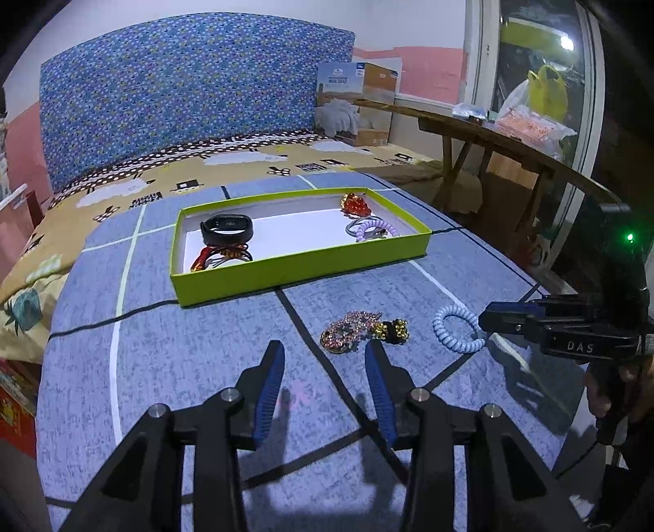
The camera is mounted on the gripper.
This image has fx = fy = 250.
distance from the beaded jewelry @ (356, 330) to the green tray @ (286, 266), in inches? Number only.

3.2

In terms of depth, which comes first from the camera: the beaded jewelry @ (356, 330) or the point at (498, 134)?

beaded jewelry @ (356, 330)

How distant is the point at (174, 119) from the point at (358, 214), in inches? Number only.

50.2

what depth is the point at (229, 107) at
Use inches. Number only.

42.9

